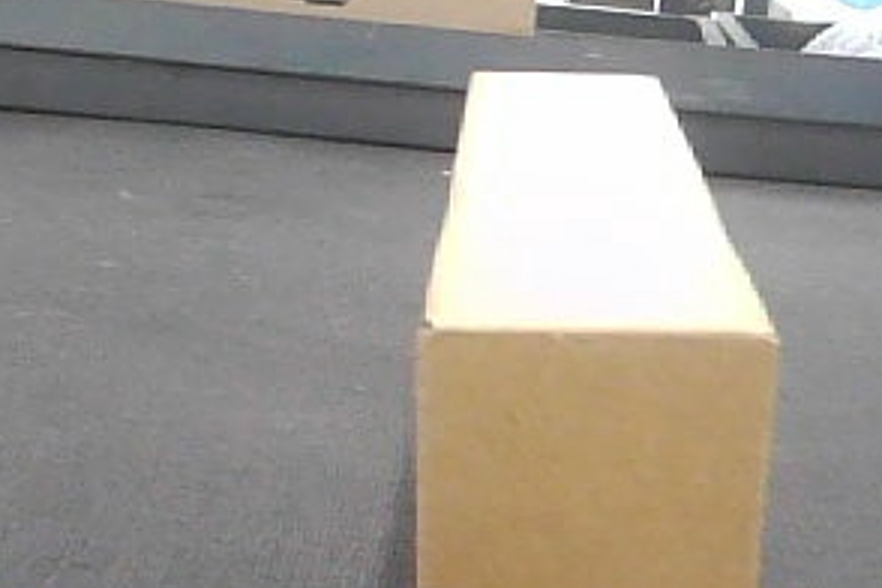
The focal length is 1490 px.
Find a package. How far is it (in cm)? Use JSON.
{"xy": [598, 337], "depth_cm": 22.2}
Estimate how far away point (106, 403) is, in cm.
55.5
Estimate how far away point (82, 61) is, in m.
0.954
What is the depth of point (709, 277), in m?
0.248
